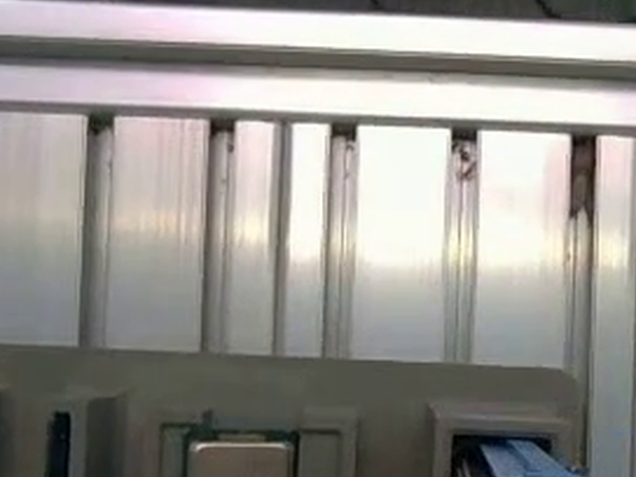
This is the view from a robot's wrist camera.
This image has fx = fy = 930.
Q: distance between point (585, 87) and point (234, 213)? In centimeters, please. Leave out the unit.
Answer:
12.4
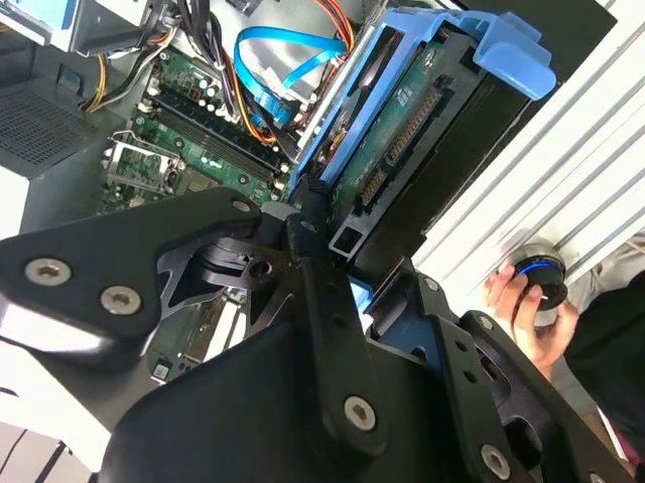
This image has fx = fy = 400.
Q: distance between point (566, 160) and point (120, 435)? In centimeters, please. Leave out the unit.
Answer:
47.3
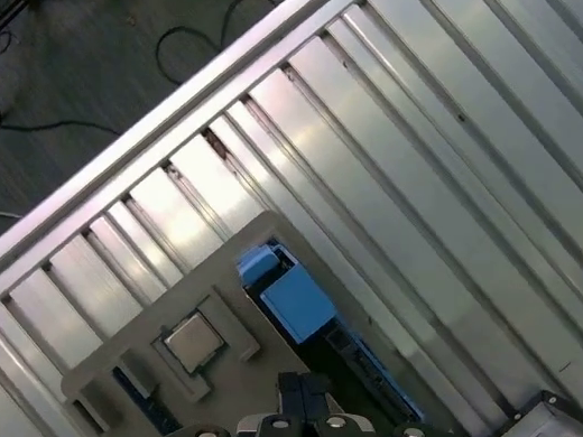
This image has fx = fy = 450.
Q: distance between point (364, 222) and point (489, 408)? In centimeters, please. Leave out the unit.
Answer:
17.3
